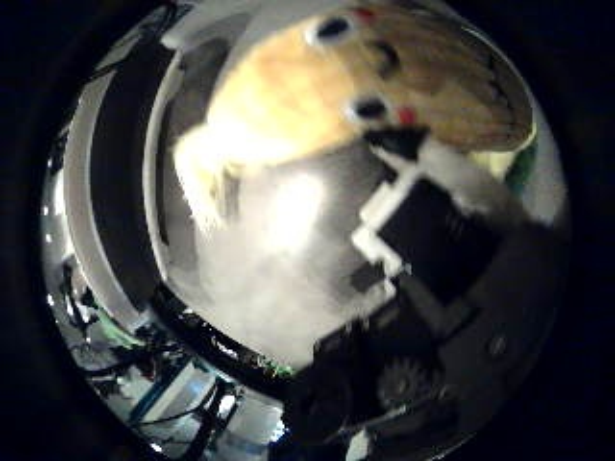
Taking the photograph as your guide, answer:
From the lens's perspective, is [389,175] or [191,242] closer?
[389,175]

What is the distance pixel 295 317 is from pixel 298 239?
0.086 metres

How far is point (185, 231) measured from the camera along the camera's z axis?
0.134 meters

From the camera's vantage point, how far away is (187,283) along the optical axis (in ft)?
0.577

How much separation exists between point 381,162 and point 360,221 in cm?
3.8

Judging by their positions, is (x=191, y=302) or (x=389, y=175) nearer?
(x=389, y=175)

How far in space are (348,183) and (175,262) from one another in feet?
0.809

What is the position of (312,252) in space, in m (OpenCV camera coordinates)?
(0.005, 0.018, 0.099)

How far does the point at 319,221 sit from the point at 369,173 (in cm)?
4.2

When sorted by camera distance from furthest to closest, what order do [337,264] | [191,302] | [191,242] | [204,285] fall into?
1. [191,302]
2. [204,285]
3. [191,242]
4. [337,264]

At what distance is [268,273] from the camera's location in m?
0.117

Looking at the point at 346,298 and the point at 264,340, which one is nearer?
the point at 346,298

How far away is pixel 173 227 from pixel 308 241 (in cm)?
17.0

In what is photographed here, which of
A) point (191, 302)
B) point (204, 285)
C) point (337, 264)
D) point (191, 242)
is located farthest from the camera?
point (191, 302)

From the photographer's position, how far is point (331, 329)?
0.121 m

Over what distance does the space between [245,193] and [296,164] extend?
44 mm

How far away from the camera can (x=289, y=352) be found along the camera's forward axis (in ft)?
0.525

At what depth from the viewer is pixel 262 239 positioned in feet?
0.352

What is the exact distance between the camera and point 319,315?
0.118 m

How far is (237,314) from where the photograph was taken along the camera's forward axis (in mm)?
157

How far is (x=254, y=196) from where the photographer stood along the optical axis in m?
0.099

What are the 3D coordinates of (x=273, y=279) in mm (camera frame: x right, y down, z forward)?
(-26, 44, 117)

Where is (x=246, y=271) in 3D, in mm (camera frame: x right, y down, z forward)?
(-52, 41, 123)
